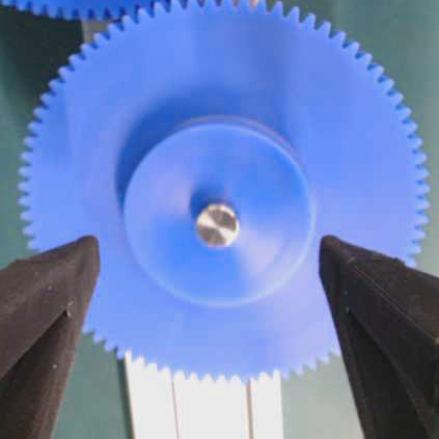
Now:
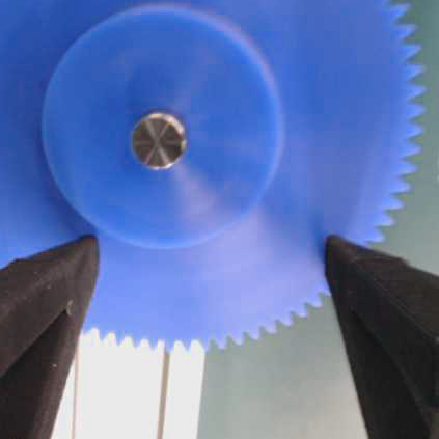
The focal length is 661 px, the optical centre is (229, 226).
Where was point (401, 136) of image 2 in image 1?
[411, 189]
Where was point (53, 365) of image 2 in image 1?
on the gripper
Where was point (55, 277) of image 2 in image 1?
on the gripper
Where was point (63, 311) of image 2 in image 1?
on the gripper
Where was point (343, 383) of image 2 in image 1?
hidden
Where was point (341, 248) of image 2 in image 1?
on the gripper
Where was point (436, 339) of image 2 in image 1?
on the gripper
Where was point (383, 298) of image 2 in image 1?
on the gripper
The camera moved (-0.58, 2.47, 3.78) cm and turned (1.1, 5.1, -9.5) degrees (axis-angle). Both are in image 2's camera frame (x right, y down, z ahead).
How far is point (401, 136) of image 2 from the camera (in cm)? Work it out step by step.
In image 1: (411, 189)
Lens distortion: small
With the camera's turn undone = (411, 189) rotated by (-1.1, -5.1, 9.5) degrees = (352, 227)
Parallax in y = 227 - 136 = 91 px
Pixels from centre = 227 - 226 = 1 px
Depth = (focal length · move down - pixels from centre · move ahead) / parallax = (661 · 2.47 - 1 · 3.78) / 91 = (1632.67 - 3.78) / 91 = 1628.89 / 91 = 17.9 cm
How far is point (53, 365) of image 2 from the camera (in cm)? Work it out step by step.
In image 1: it moves with the camera, so can't triangulate
Depth by eye ≈ 13.7 cm
